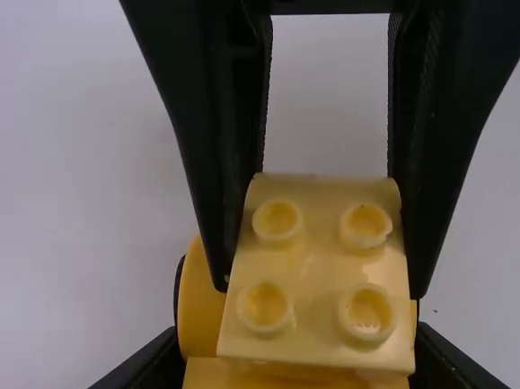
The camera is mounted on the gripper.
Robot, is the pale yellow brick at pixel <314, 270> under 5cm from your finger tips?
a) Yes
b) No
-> a) Yes
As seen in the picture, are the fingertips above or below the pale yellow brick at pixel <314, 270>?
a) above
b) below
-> b) below
